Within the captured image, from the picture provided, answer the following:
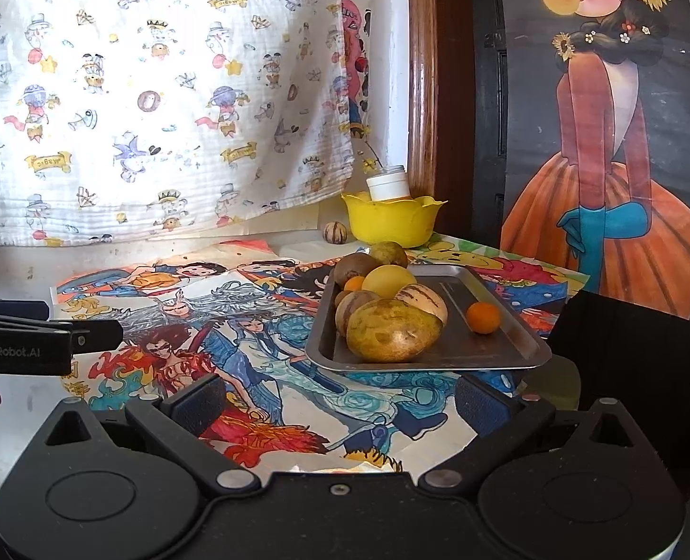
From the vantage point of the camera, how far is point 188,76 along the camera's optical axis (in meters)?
0.44

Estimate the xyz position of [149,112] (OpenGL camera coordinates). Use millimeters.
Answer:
(-277, 242, -410)

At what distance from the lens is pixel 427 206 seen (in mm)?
644

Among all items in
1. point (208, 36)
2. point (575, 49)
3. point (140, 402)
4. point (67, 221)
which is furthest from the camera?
point (575, 49)

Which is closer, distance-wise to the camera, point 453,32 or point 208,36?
point 208,36

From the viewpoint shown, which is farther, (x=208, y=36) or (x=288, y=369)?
(x=208, y=36)

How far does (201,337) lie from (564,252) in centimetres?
87.4

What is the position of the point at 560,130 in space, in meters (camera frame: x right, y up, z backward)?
(0.553, 0.387, -0.729)

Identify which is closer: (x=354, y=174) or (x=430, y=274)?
(x=430, y=274)

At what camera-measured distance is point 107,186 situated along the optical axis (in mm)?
399

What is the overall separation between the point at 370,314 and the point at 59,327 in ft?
0.66

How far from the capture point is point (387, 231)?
2.178ft

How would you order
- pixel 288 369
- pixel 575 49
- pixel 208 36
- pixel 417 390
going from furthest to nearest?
pixel 575 49
pixel 208 36
pixel 288 369
pixel 417 390

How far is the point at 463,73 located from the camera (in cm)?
80.3

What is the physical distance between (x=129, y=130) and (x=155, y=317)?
0.919ft

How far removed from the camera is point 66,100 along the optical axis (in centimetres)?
32.5

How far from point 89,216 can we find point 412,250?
1.914 feet

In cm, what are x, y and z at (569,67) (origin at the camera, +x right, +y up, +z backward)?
(58.2, 55.5, -65.7)

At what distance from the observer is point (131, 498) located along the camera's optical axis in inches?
1.67

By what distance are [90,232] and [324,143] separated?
0.47 metres

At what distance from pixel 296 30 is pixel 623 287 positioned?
0.94 m

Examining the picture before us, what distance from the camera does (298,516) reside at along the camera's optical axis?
1.82 inches

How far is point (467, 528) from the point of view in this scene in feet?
0.14
